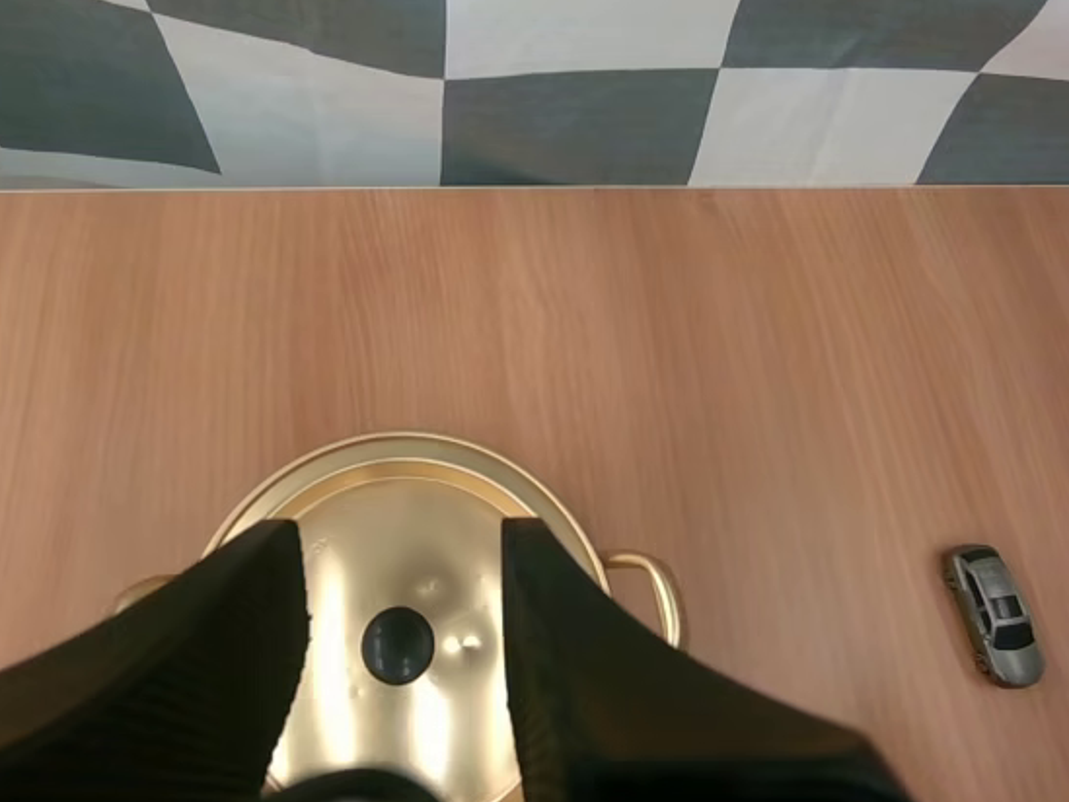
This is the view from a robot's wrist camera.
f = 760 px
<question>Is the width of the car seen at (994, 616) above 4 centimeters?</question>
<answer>Nope</answer>
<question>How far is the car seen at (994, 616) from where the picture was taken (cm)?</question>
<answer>36.7 centimeters.</answer>
